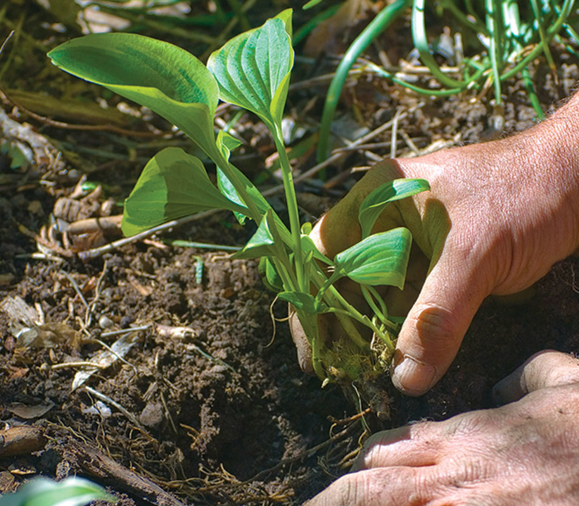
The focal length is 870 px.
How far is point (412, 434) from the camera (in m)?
0.443
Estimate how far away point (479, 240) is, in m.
0.460
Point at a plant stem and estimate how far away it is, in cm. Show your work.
Location: (291, 210)
Opposite edges: (279, 128), (304, 290)
Apparent size = √((304 − 279)² + (290 − 128)²) = 164 px
Actual size ≈ 8.1 cm
Distance from the camera = focal length × actual size ÷ apparent size = 870 × 8.1 ÷ 164 = 43.0 cm
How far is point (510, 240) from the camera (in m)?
0.469
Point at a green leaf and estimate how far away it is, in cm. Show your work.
Location: (148, 78)
Opposite edges: (64, 42), (214, 111)
Apparent size = √((214 − 64)² + (111 − 42)²) = 165 px
Actual size ≈ 7.1 cm
Distance from the camera = focal length × actual size ÷ apparent size = 870 × 7.1 ÷ 165 = 37.4 cm
